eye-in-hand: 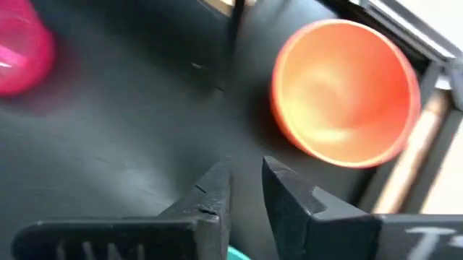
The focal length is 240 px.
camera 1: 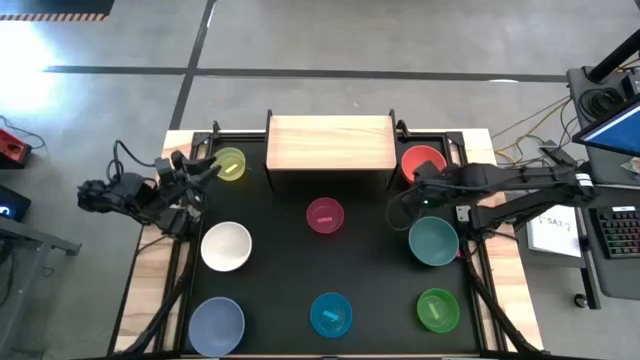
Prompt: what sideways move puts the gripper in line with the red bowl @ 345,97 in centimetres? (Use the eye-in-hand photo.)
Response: Right: 13.2 cm

